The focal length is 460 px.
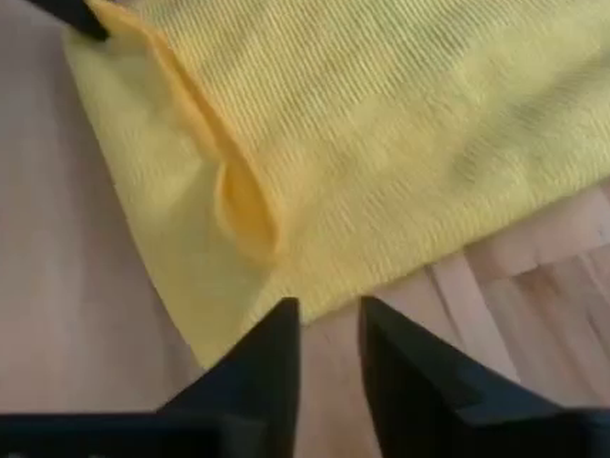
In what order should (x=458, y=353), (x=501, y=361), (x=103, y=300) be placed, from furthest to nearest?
(x=103, y=300), (x=501, y=361), (x=458, y=353)

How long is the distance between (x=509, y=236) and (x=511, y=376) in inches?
1.53

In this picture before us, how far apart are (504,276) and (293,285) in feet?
0.20

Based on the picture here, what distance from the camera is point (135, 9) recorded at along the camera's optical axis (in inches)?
6.47

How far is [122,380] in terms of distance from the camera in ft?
0.45

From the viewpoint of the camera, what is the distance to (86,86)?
0.532 ft

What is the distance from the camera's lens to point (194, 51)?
0.16 metres

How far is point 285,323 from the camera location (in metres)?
0.09

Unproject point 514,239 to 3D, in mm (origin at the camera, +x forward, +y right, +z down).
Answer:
(135, 60, 3)

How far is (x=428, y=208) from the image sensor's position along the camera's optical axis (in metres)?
0.14

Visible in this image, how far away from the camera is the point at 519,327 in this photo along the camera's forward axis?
0.13 meters

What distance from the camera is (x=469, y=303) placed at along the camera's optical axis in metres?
0.13

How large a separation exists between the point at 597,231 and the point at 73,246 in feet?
0.53

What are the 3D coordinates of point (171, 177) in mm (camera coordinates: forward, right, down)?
(149, -44, -17)

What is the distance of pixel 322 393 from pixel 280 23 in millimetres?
122

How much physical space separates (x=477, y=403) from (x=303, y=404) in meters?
0.08

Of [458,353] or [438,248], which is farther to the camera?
[438,248]

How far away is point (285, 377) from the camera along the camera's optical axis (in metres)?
0.07

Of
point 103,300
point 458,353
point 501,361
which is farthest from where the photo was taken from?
point 103,300

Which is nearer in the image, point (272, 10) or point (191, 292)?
point (191, 292)

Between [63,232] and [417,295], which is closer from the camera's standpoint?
[417,295]

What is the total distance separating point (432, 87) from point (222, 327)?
10.1 cm

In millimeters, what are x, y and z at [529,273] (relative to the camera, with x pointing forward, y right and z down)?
(131, 63, 13)
